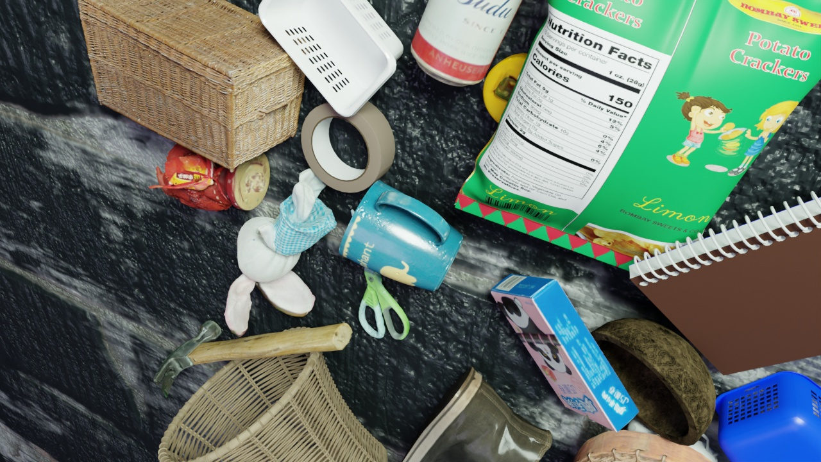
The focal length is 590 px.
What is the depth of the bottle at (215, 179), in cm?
66.1
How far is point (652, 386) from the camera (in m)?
0.495
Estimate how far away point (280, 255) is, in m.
0.617
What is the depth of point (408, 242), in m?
0.531
